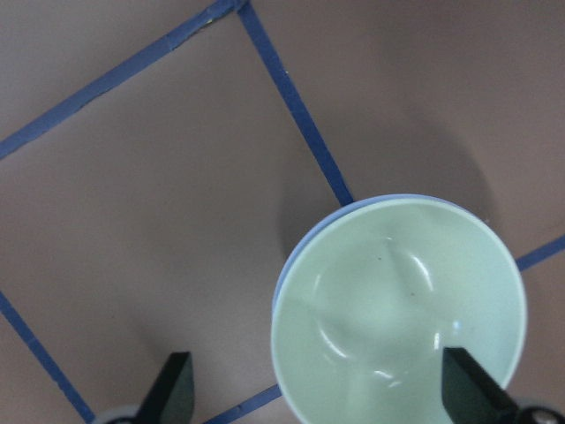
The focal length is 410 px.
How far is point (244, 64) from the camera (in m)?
0.25
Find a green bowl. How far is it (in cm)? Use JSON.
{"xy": [401, 277], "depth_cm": 26.6}
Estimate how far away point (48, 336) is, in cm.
29.1
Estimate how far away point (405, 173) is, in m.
0.27
